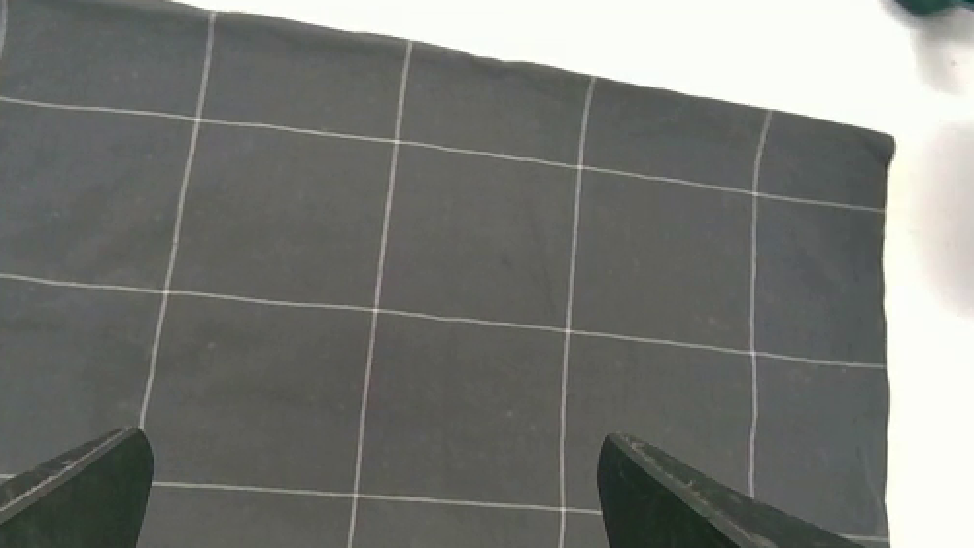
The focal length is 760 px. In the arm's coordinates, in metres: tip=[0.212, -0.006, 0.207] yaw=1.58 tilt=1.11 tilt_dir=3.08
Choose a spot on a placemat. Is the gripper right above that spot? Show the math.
Placemat: at (411, 368)
Spot straight below the gripper: (327, 494)
Gap right in the picture ≈ 0.038 m
Gap up in the picture ≈ 0.058 m
Picture right, in the arm's axes = (cos(yaw), sin(yaw)) = (cos(1.58), sin(1.58)) = (-0.009, 1.000)
Picture up, in the arm's axes = (-sin(yaw), cos(yaw)) = (-1.000, -0.009)
Move = gap right × picture right + gap up × picture up = 0.038 × (-0.009, 1.000) + 0.058 × (-1.000, -0.009) = (-0.058, 0.037) m
New position = tip + move = (0.212, -0.006) + (-0.058, 0.037) = (0.154, 0.031) m
Length of the move = √((-0.058)² + 0.037²) = 0.069 m
Lined up (within 0.02 m)? 0.069 ≥ 0.02, so no
